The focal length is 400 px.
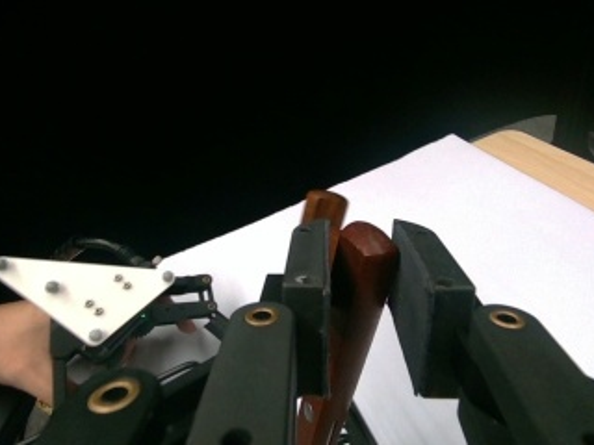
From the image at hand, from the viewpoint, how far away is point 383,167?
0.489 meters

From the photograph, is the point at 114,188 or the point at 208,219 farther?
the point at 208,219

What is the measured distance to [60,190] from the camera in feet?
3.125

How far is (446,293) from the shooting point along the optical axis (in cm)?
7.1

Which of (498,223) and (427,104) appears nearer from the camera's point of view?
(498,223)

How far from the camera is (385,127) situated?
1.150m

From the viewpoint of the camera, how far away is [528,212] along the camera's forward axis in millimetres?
380

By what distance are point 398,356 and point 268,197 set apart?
0.881 metres

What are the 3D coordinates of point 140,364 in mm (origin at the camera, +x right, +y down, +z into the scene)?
(-130, 119, 342)

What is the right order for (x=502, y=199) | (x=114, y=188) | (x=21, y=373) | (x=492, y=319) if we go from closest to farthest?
(x=492, y=319) < (x=21, y=373) < (x=502, y=199) < (x=114, y=188)

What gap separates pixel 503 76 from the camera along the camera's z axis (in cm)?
120.8

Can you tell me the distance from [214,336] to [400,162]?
11.75 inches

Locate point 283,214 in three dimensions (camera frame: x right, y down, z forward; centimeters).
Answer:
(-1.5, -0.9, 46.0)

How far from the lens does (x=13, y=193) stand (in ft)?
3.054

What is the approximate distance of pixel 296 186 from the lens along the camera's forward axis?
1.154 metres

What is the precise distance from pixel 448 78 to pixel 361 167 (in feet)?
1.171

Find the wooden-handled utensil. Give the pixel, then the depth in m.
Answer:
[361,269], 0.096 m

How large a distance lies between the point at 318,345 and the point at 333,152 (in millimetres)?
1087
